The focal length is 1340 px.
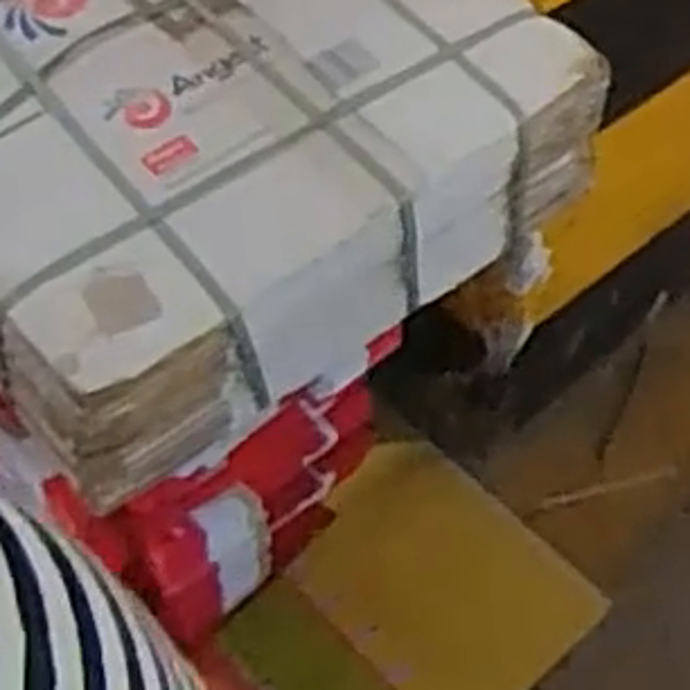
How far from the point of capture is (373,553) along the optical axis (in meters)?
1.374

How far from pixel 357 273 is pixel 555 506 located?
60.2 cm

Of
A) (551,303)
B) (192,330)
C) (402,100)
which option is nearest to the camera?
(192,330)

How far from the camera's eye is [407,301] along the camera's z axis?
94.8cm

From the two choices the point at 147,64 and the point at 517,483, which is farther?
the point at 517,483

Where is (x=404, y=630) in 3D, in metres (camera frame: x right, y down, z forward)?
(0.059, 0.276, 1.327)

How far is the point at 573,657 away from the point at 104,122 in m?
0.719

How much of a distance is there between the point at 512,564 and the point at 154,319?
2.123 feet

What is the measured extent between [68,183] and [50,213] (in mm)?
26

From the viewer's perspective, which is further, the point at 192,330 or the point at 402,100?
the point at 402,100

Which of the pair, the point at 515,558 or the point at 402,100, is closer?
the point at 402,100

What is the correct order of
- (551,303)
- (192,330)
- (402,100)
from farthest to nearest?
(551,303)
(402,100)
(192,330)

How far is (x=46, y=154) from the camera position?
1.020m

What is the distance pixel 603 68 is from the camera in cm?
95.3

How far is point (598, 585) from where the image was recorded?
1.351 m

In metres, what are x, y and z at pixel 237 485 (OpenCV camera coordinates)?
(-0.093, 0.122, 1.188)

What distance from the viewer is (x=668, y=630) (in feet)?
4.329

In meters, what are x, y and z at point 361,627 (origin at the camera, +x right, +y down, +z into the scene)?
(0.017, 0.273, 1.328)

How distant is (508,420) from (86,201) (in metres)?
0.586

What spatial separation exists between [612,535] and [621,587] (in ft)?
0.184

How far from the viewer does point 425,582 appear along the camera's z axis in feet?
4.428

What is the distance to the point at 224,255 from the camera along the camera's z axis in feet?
2.730

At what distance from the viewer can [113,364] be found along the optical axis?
0.805 meters
